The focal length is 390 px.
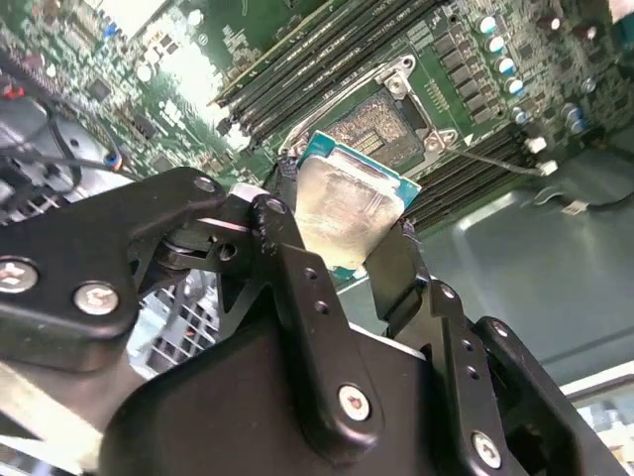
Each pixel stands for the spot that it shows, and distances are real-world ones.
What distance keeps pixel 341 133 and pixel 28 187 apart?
19.0cm

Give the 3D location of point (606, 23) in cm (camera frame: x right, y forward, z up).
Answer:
(16.2, 21.6, 11.8)

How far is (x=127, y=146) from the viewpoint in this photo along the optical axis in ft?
0.87

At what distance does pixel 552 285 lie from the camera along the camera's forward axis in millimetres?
215

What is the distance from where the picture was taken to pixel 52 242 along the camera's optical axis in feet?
0.21

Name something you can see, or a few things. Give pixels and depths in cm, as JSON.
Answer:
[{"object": "cpu", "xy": [347, 203], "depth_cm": 14.5}]

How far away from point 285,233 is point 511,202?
230mm

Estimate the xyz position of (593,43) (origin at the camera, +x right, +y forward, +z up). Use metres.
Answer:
(0.161, 0.224, 0.111)

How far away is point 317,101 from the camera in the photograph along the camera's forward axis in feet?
0.80

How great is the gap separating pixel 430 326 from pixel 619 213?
185mm

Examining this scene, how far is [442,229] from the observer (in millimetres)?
297

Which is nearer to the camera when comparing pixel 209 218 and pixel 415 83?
pixel 209 218

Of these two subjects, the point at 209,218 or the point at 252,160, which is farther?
the point at 252,160

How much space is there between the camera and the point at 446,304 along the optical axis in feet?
0.37

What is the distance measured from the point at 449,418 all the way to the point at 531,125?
0.22 metres

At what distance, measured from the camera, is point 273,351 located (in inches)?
2.85

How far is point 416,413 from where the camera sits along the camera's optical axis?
0.248 feet

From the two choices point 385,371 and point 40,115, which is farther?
point 40,115
